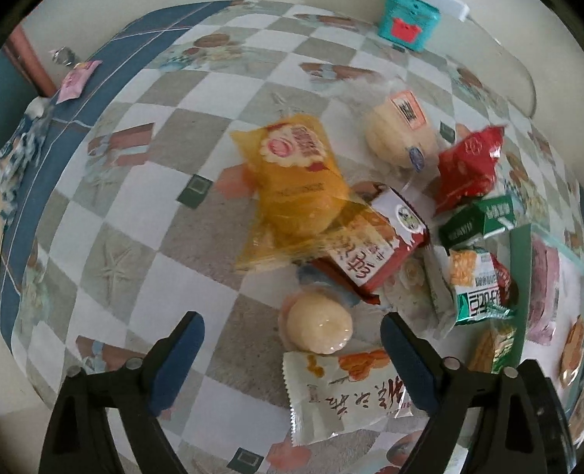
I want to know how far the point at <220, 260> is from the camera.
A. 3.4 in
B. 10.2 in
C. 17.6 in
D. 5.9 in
D
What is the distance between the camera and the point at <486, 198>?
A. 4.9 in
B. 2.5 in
A
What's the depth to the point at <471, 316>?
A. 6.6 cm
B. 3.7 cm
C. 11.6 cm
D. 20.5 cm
C
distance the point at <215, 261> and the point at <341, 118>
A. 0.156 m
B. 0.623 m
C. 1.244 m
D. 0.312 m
A
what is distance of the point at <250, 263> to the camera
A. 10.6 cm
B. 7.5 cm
A
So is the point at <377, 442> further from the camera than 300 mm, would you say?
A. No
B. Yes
A
